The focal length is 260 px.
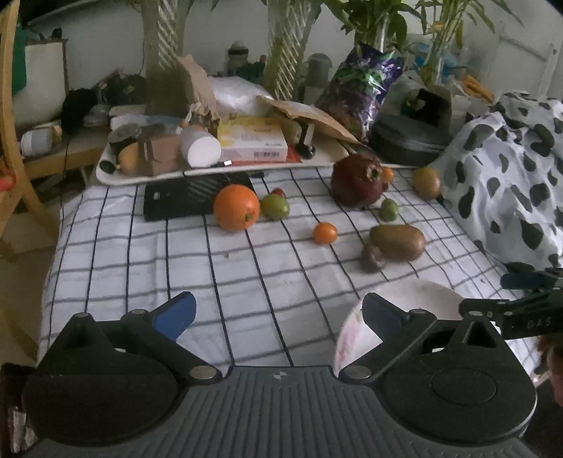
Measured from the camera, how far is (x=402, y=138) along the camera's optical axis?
41.9cm

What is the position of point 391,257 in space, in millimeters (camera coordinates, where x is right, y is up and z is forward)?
(135, -28, 295)

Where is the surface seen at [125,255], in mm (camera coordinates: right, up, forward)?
(-168, -23, 250)

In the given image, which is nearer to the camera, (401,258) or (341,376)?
(341,376)

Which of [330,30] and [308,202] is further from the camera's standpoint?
[330,30]

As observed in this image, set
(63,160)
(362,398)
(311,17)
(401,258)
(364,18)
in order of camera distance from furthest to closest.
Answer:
(63,160) → (364,18) → (311,17) → (401,258) → (362,398)

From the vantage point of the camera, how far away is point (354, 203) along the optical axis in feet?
1.124

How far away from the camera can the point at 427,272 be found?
0.966 ft

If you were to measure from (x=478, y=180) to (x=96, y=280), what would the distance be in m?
0.584

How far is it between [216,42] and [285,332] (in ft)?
3.034

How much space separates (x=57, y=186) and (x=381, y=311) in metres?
0.913

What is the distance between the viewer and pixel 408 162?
1.456 feet

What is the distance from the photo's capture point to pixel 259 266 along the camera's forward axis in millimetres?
270

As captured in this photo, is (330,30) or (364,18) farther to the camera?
(330,30)

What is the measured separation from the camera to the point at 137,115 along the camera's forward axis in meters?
0.414

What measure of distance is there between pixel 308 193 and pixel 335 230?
0.297ft

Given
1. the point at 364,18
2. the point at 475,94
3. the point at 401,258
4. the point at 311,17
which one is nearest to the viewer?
the point at 401,258

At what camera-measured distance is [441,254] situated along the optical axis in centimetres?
32.1

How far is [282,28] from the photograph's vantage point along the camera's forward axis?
0.365 metres

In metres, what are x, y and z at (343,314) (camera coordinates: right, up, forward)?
(0.063, -0.078, 0.243)

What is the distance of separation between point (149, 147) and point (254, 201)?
16.6cm

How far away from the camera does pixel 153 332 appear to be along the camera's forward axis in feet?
0.254

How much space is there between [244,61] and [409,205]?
26.51 inches
